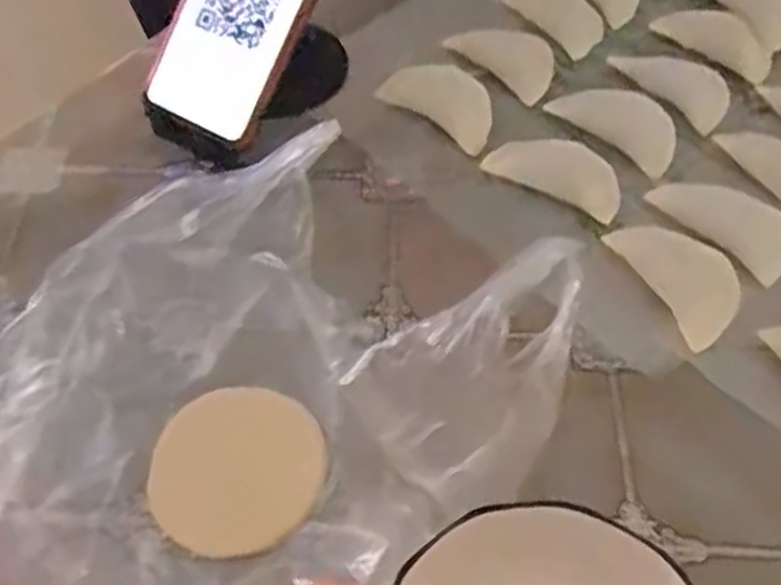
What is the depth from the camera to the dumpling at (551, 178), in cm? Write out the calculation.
Opposite edges: (485, 156), (617, 214)
True span across the view ~ 7.9 cm
Apparent span = sqrt((617 - 485)**2 + (214 - 156)**2) = 144 px
Focal length ~ 810 px
Depth = focal length * true span / apparent span = 810 * 7.9 / 144 = 44.4 cm
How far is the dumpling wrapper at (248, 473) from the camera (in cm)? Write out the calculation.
Opposite edges: (148, 473), (327, 473)
True span across the view ~ 8.1 cm
Apparent span = 327 - 148 = 179 px
Depth = focal length * true span / apparent span = 810 * 8.1 / 179 = 36.7 cm
